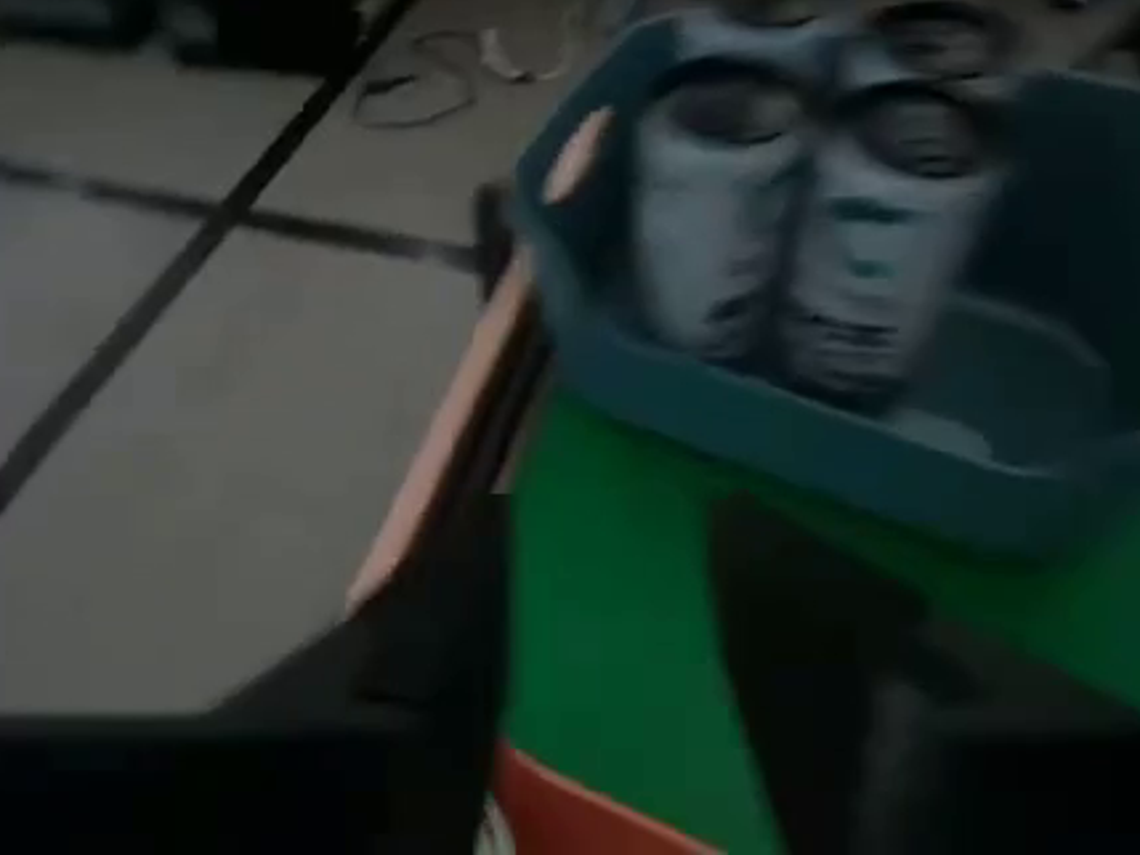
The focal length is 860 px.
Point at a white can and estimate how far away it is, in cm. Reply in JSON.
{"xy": [907, 165], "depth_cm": 27.0}
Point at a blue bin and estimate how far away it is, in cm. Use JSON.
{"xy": [1120, 354], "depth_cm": 37.8}
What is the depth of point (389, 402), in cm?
150.3
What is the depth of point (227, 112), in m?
2.120
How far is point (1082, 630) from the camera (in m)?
0.325
